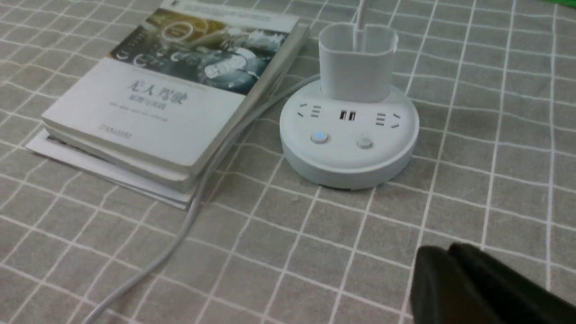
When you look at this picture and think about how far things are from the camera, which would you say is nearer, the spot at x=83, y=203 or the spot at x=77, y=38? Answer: The spot at x=83, y=203.
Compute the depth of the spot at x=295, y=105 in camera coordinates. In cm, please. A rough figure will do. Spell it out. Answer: Forty centimetres.
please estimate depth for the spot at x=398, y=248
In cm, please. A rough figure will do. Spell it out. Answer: Thirty-three centimetres.
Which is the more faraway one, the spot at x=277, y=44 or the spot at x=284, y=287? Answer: The spot at x=277, y=44.
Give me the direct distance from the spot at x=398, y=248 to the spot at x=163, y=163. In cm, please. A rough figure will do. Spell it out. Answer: Twenty-one centimetres.
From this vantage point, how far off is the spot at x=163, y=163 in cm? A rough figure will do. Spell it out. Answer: Thirty-six centimetres.
